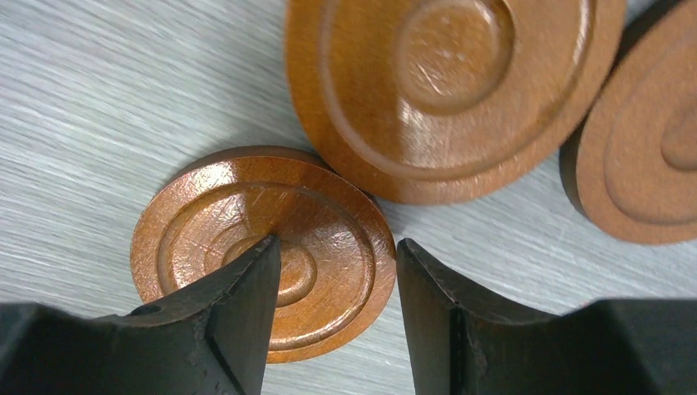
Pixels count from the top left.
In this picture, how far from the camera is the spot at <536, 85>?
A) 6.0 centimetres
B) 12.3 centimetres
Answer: B
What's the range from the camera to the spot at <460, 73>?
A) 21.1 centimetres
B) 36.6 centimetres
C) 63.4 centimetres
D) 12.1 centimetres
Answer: D
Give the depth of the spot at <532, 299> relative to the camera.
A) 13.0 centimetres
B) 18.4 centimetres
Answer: B
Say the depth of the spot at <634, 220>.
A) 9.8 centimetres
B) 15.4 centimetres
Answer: B
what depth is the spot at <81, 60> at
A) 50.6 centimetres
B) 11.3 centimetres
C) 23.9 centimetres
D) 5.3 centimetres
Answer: B
